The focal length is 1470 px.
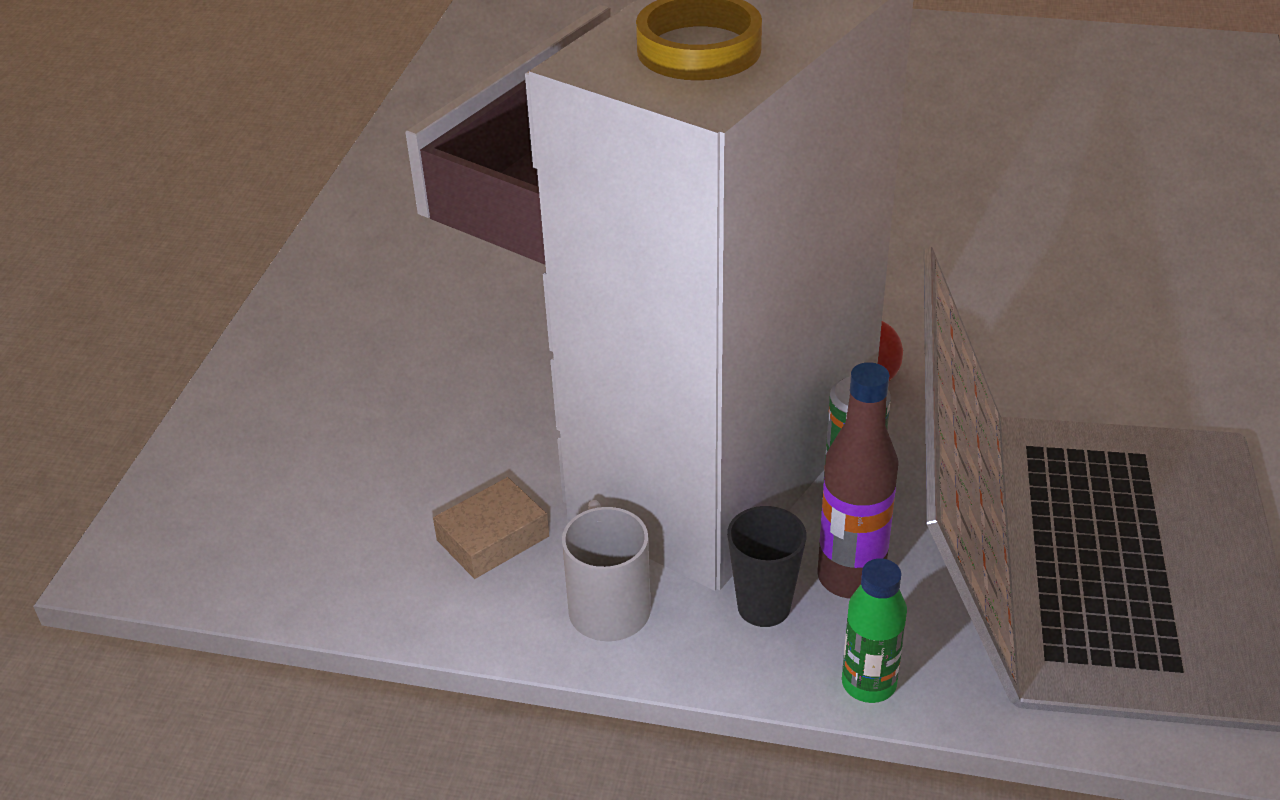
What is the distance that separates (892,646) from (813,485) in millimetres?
265

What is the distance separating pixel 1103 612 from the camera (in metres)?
1.25

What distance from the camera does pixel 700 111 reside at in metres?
1.02

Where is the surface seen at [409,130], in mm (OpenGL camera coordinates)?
(-189, 221, -1210)

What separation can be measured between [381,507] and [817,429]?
0.42 m

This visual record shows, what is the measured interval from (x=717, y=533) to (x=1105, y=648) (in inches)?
13.22

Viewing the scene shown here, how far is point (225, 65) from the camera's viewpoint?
11.104ft

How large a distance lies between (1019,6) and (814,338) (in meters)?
2.50

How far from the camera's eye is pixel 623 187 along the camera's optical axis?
1.08 metres

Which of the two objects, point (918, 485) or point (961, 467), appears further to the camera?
point (918, 485)

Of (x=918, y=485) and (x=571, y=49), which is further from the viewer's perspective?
(x=918, y=485)

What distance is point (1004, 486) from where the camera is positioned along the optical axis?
1370 mm

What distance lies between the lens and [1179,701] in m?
1.18

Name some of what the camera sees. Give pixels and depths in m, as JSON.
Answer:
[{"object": "cup", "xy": [765, 579], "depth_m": 1.219}, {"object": "mug", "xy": [609, 589], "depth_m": 1.220}]

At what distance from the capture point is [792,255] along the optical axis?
1170 mm

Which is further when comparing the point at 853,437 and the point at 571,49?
the point at 853,437

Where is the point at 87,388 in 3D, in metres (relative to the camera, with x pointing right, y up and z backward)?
(-0.944, 0.020, -2.516)

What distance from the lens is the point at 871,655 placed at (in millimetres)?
1167
